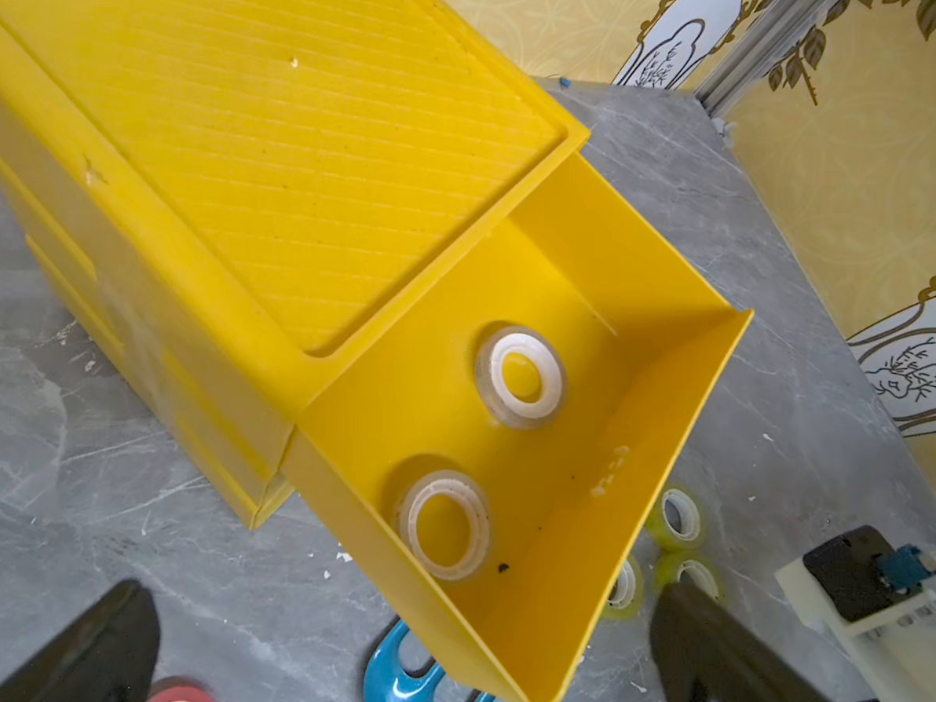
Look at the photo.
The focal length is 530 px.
Q1. How far ahead of the fingertips, along the gripper's axis, is the yellow-green tape roll located at x=673, y=521 (metres)?
A1. Along where the gripper points, the separation between its tips and the yellow-green tape roll located at x=673, y=521 is 0.246 meters.

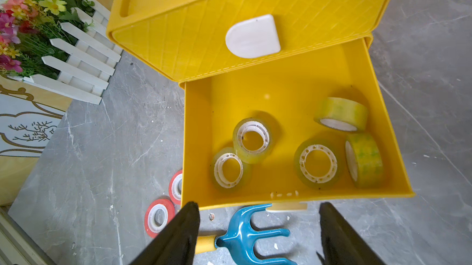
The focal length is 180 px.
Q2. How far ahead of the fingertips, along the gripper's axis, is the yellow plastic drawer located at x=281, y=88 (metres)?
A2. Along where the gripper points, the separation between its tips and the yellow plastic drawer located at x=281, y=88 is 0.156 meters.

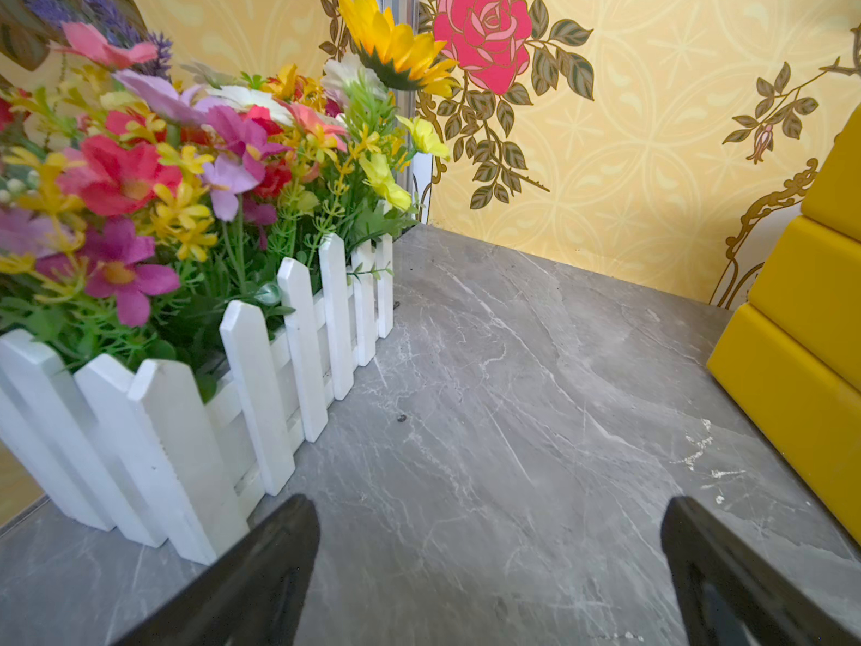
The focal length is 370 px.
Q3. How far ahead of the fingertips, along the gripper's axis, is the flower box located at x=156, y=463 (metres)?
A3. Along where the gripper points, the separation between its tips and the flower box located at x=156, y=463 is 0.034 meters.

